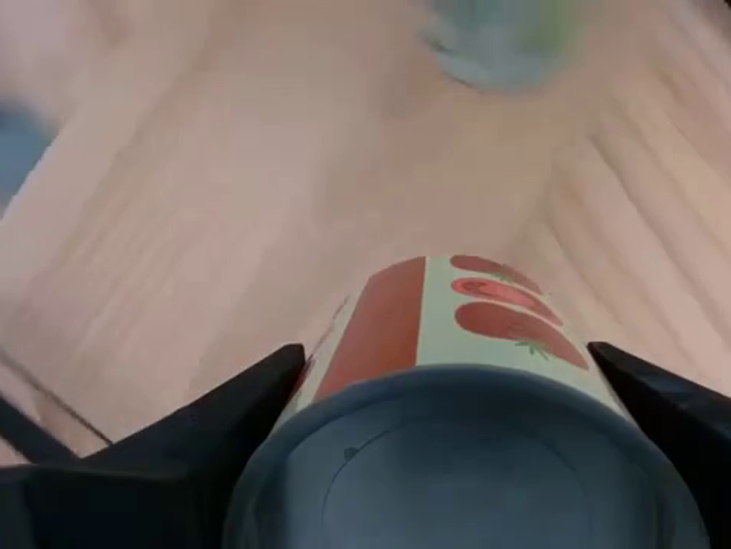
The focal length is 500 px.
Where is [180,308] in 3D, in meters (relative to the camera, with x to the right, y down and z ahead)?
(-0.075, 0.014, 0.205)

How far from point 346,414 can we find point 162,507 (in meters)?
0.024

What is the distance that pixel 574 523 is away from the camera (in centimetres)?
7.2

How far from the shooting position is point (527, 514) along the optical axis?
0.073 m

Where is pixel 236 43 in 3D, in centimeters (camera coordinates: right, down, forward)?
(-5.6, -10.1, 22.0)

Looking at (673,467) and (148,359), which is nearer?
(673,467)

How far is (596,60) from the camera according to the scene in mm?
189

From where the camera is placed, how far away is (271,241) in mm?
202

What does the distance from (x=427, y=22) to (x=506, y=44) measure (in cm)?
3.5

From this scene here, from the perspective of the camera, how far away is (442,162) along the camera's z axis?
0.194m

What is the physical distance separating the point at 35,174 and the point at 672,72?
383 millimetres

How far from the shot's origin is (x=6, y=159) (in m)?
0.385

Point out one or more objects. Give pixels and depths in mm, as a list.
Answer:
- red-and-pale labelled can [450,343]: 68 mm

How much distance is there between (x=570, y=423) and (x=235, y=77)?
202 millimetres

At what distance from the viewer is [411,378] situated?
6.2 cm

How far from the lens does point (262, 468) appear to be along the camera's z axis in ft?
0.224

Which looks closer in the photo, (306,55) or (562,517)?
(562,517)

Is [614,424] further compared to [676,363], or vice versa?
[676,363]
